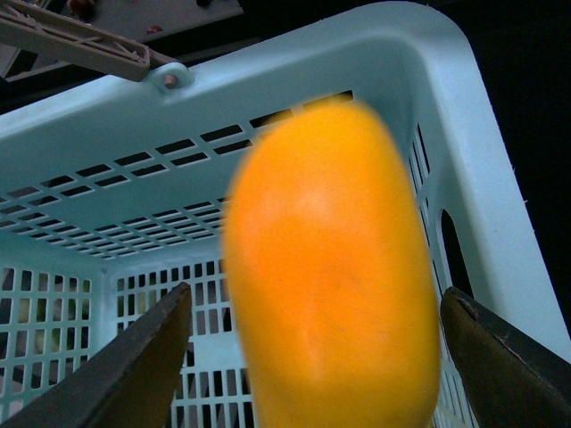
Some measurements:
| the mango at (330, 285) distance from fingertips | 13 millimeters. |
